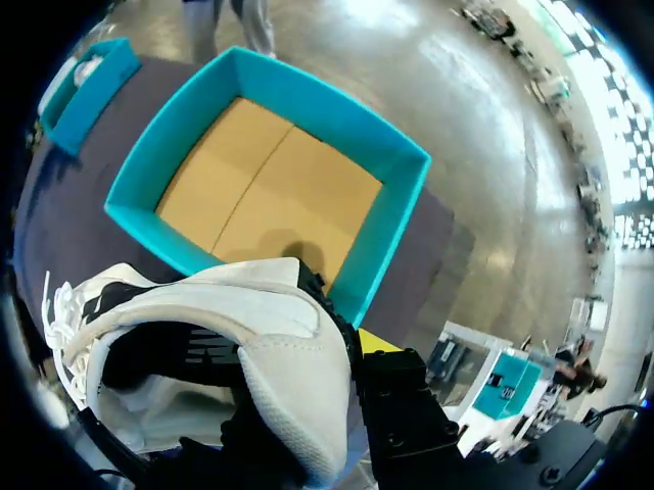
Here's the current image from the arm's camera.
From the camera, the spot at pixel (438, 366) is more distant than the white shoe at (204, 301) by 32.9 in.
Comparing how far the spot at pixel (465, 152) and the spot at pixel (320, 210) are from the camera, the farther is the spot at pixel (465, 152).
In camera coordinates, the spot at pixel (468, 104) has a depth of 66.1 in.
